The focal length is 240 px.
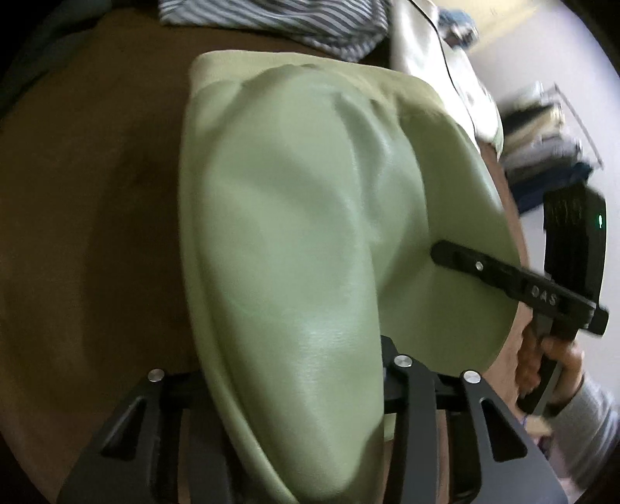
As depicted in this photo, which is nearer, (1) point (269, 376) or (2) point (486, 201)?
(1) point (269, 376)

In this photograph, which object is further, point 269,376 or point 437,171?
point 437,171

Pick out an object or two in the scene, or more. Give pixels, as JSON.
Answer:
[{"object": "grey sleeve", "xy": [589, 418]}, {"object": "pale green jacket", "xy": [310, 216]}]

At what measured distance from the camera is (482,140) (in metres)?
0.590

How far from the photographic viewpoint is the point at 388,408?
0.060 metres

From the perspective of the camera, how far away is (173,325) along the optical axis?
12.2 centimetres

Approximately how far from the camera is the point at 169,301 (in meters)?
0.125

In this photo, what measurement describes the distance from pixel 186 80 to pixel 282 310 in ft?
0.815

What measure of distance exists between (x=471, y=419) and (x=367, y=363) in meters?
0.037

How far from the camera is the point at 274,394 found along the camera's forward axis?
4.7 cm

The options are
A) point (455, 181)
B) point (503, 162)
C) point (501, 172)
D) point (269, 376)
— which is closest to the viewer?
point (269, 376)

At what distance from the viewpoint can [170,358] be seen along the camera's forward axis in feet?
0.378

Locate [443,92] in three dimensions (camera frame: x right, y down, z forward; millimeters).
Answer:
(268, -332, 341)

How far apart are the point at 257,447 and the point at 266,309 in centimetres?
3.6

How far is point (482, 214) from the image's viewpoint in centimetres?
13.1

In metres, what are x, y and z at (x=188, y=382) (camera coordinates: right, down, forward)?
(-0.042, 0.043, 0.065)

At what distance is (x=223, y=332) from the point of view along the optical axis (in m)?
0.051

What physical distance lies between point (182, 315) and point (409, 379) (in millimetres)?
126
